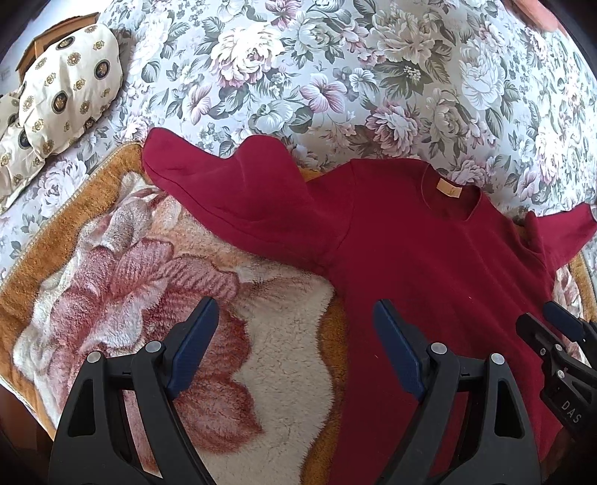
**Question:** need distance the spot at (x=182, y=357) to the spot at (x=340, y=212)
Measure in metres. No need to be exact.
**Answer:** Straight line: 0.22 metres.

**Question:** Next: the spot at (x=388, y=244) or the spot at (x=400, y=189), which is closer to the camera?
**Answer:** the spot at (x=388, y=244)

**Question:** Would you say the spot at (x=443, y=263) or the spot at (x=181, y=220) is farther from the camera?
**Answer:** It would be the spot at (x=181, y=220).

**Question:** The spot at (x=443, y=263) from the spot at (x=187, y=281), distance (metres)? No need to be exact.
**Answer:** Roughly 0.26 metres.

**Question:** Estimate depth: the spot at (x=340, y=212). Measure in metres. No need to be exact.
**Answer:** Roughly 0.26 metres.

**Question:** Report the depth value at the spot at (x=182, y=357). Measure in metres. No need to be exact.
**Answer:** 0.07 metres.

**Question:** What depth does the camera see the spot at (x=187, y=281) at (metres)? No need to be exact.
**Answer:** It's roughly 0.20 metres from the lens.

